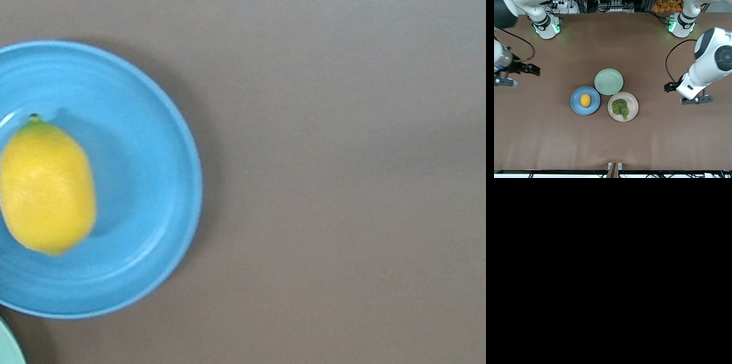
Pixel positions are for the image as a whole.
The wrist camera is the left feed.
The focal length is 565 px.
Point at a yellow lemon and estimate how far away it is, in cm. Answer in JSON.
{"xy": [48, 187], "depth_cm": 33.9}
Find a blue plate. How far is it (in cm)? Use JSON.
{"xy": [153, 117], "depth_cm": 37.5}
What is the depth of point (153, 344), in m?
0.435
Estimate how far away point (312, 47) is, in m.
0.373
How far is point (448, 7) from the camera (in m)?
0.363
